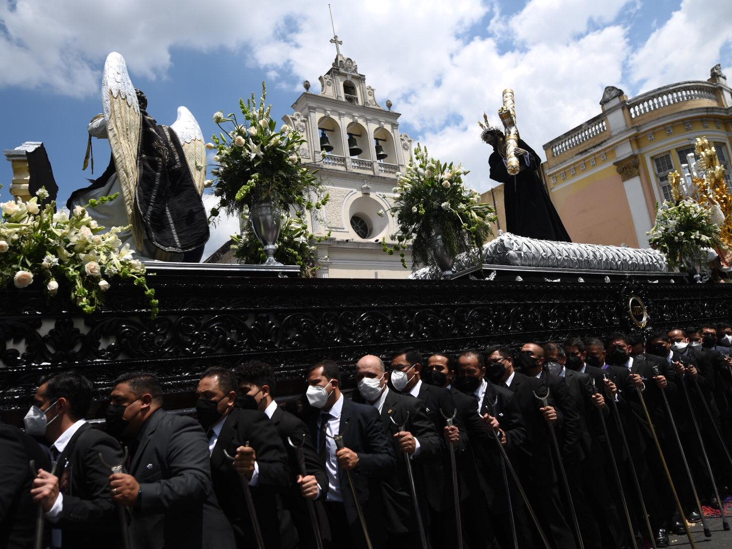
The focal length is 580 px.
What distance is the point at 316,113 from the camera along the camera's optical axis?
2421 cm

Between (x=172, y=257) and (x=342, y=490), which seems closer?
(x=342, y=490)

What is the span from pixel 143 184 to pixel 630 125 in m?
21.7

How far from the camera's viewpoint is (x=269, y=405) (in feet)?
12.1

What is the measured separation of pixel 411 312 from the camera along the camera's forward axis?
531cm

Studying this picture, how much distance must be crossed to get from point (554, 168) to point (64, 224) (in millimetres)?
23987

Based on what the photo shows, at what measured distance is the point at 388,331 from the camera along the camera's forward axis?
5.07 m

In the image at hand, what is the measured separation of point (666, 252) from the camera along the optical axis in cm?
988

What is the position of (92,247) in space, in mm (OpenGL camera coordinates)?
(-1682, 164, -3612)

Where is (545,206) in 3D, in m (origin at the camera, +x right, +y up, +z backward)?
(2.75, 1.04, -8.77)

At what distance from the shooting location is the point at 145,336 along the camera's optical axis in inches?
148

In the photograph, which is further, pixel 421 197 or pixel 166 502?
pixel 421 197

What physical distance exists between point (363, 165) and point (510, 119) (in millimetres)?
16521

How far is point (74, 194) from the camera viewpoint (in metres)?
4.75

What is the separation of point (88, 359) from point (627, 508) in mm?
4725

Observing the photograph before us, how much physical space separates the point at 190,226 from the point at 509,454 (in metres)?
3.33

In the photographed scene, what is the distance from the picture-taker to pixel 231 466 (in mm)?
3254

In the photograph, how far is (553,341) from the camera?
246 inches

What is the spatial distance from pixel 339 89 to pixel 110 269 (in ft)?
77.9

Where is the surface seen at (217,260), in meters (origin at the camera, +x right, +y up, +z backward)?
(-4.04, 0.38, -15.90)

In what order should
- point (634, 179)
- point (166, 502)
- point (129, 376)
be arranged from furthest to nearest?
point (634, 179)
point (129, 376)
point (166, 502)

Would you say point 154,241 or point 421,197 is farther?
point 421,197

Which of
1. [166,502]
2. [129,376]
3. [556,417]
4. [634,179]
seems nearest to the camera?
[166,502]
